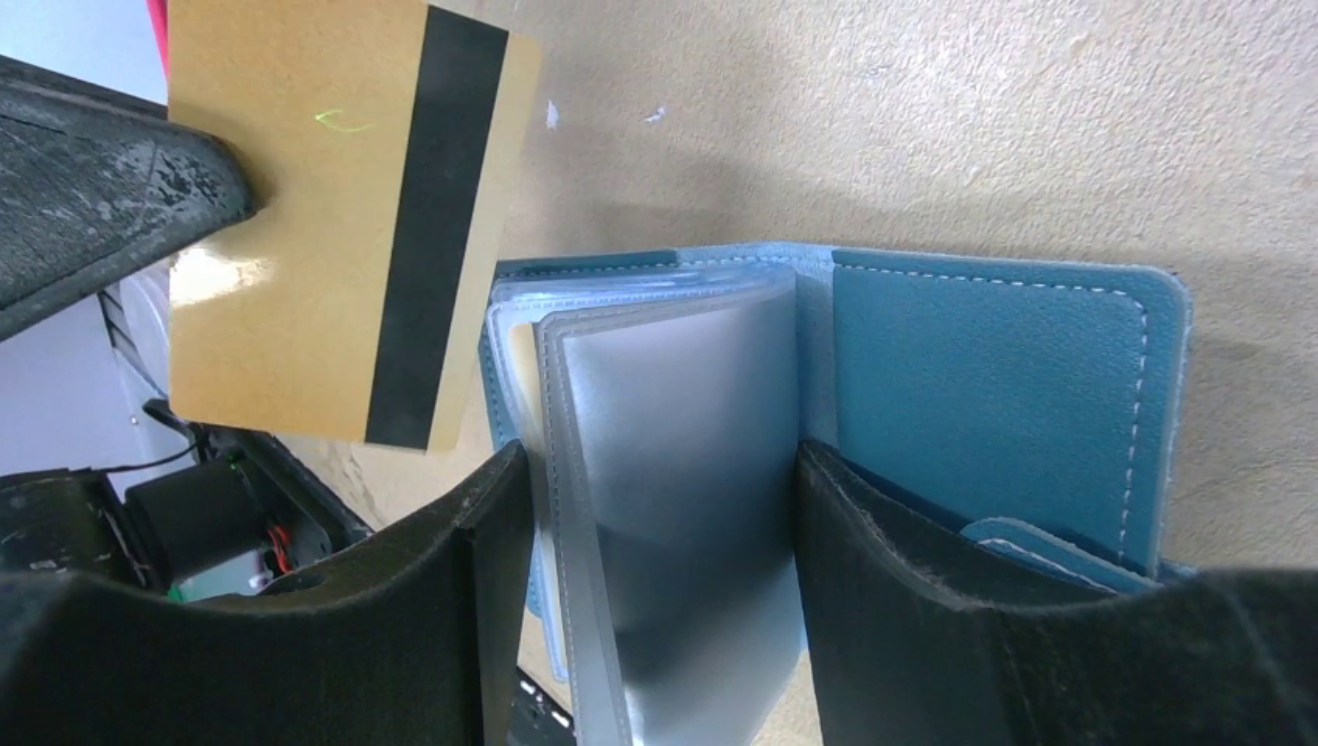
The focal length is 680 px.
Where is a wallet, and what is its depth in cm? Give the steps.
Position in the image: (976, 373)
Edge pixels: (535, 509), (1169, 462)
Size in pixels = √((1169 − 535)² + (509 − 462)²) = 636 px
Physical size ≈ 9.7 cm
Depth = focal length × physical size ÷ size in pixels = 680 × 9.7 ÷ 636 = 10.4 cm
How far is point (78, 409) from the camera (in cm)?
58.9
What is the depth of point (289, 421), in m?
0.131
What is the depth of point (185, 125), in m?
0.105
